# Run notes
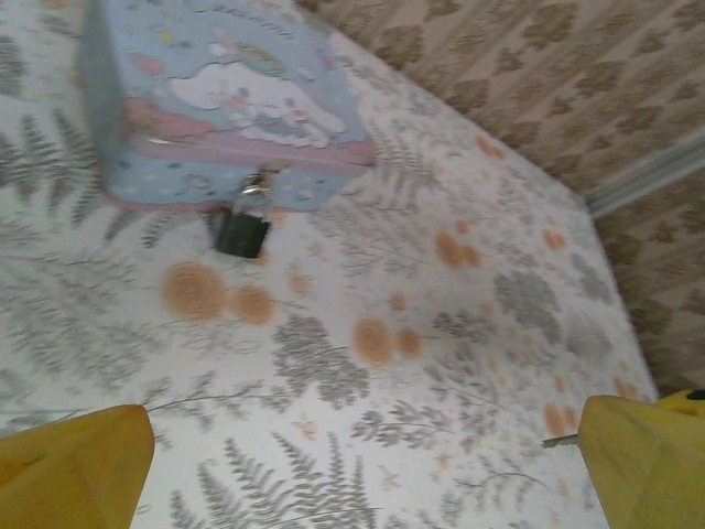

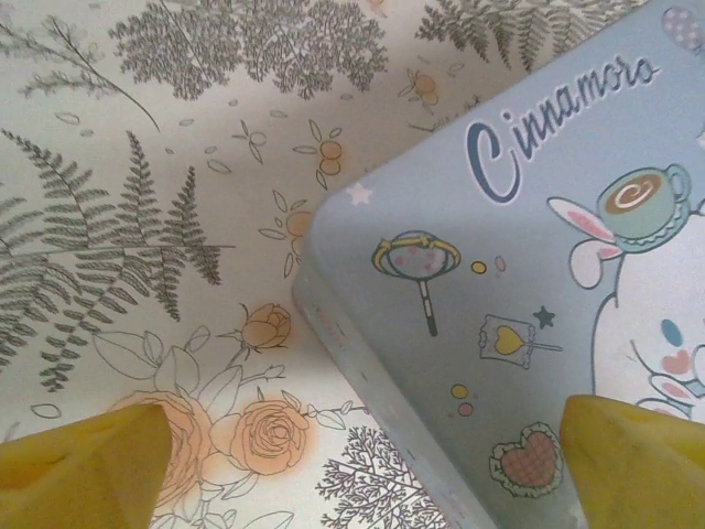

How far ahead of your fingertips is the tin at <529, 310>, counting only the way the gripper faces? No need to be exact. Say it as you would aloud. one inch
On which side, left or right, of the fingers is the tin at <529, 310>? right
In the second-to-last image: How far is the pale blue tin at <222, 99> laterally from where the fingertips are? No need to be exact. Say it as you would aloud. left three inches
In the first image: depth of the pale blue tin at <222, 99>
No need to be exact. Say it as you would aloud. ten inches
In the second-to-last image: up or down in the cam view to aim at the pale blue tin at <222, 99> up
